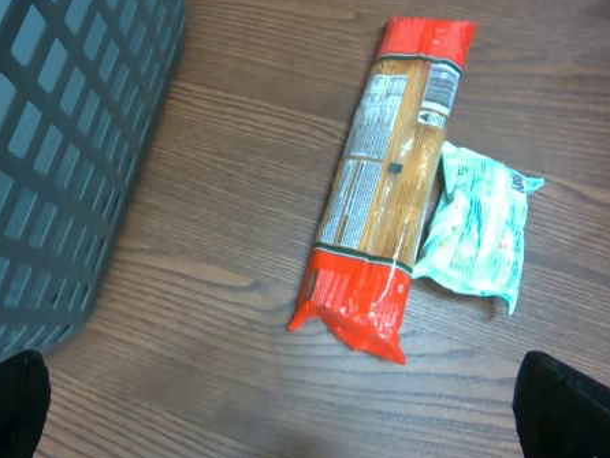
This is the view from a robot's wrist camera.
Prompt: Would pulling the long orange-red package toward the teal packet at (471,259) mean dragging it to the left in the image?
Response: no

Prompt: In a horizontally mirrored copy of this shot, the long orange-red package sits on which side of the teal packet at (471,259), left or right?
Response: right

